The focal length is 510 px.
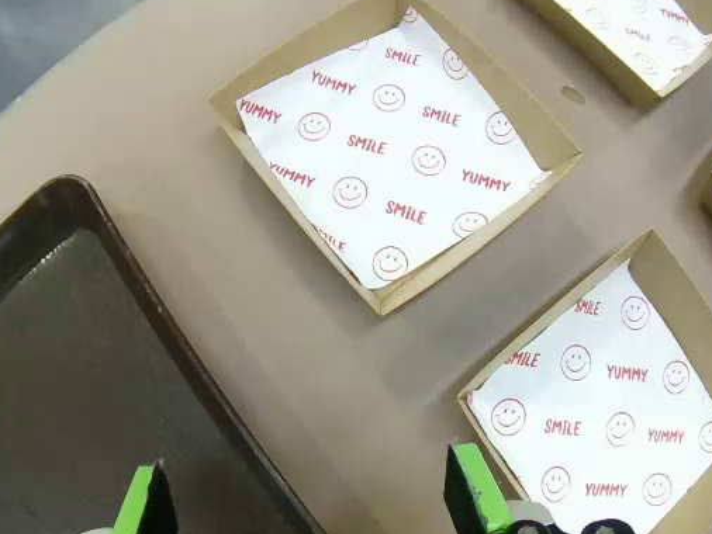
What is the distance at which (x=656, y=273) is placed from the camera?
0.234 metres

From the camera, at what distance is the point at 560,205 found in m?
0.264

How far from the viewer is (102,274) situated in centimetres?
25.1

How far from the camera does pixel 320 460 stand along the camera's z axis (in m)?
0.232

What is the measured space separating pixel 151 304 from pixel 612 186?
0.853 ft

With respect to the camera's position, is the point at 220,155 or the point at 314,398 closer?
the point at 314,398

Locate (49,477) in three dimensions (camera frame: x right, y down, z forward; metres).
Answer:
(-0.165, 0.113, 0.225)

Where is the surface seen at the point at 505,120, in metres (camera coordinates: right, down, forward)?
(0.080, -0.079, 0.258)

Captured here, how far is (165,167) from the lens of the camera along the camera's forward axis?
27.1 cm

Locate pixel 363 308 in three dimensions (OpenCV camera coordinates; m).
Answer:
(0.004, 0.020, 0.249)

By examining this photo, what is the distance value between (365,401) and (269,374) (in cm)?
4.8

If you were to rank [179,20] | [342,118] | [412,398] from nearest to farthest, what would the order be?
1. [412,398]
2. [342,118]
3. [179,20]

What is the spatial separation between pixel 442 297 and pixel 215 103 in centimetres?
15.2

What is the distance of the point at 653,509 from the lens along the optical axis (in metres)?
0.222

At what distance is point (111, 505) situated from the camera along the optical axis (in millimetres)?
222

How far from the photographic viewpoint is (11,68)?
1180 millimetres

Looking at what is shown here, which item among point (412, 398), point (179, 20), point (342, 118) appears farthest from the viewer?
point (179, 20)

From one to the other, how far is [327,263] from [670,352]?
0.635 ft

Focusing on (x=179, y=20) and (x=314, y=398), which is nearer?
(x=314, y=398)

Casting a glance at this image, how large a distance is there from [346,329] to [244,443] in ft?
0.245

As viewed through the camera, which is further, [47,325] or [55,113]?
[55,113]

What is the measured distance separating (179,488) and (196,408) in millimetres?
42

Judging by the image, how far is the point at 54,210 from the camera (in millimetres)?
252
